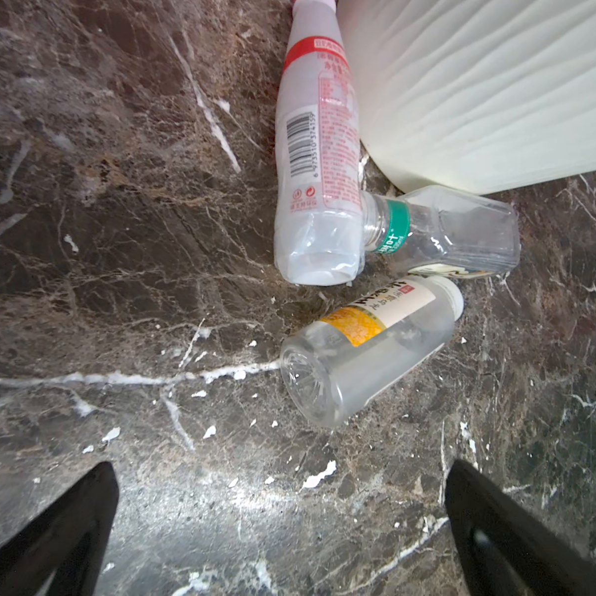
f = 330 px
tcp to the white-capped bottle at column 369, row 350 along the approach axis, how far
In m, please. approximately 0.098 m
Is the white-capped bottle at column 369, row 350 leftwards compared to the claw? Answer yes or no. no
